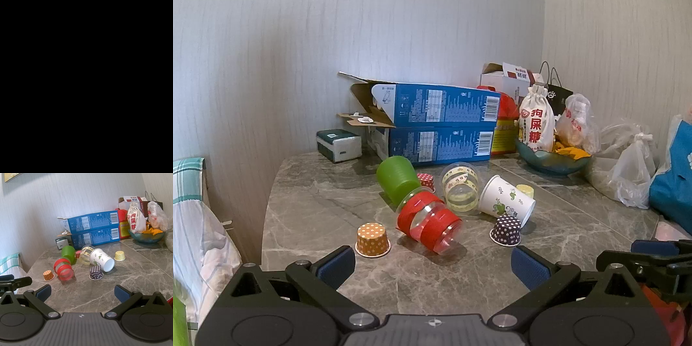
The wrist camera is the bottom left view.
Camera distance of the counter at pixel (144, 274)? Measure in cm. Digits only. 28.9
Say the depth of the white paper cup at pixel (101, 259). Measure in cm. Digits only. 34.0
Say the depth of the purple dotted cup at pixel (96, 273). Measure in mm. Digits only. 322
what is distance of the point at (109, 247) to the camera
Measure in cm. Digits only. 56.0
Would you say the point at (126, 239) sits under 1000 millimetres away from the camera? Yes.
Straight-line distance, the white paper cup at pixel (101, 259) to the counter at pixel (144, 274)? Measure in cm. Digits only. 15.7
